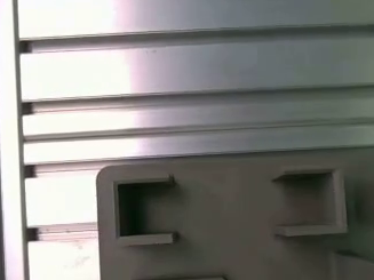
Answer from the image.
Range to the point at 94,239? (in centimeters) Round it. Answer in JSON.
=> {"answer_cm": 28}
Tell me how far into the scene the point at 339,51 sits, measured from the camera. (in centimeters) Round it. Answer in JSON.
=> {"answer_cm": 30}
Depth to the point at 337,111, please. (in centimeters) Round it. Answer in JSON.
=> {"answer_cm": 29}
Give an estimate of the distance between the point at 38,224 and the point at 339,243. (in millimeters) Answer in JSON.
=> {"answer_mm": 189}
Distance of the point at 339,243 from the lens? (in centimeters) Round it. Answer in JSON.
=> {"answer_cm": 27}
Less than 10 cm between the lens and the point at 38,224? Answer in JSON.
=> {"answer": false}
